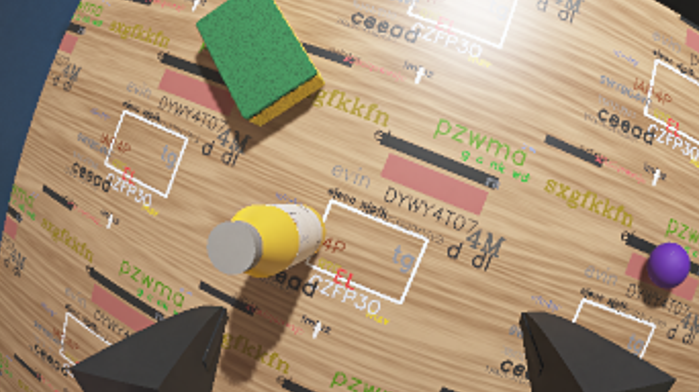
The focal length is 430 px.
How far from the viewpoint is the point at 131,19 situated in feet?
1.361

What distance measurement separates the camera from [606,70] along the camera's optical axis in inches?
13.46

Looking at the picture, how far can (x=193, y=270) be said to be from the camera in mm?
396

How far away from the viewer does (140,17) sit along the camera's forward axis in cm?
41.3

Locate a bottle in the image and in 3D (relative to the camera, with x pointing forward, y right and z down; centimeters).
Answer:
(272, 239), at (25.6, -4.6, 2.7)

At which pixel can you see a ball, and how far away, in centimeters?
(669, 266), 29.4 centimeters

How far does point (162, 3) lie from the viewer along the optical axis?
409 mm

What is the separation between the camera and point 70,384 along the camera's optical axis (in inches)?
16.62

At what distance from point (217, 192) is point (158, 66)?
15.4 centimetres

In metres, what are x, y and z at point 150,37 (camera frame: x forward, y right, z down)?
(0.410, -0.219, -0.169)

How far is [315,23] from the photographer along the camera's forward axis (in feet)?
1.256

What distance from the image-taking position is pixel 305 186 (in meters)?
0.381

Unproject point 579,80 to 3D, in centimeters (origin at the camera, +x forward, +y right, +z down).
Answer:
(34.6, 21.2, -10.6)

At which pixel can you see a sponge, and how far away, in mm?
[258, 54], 350 mm
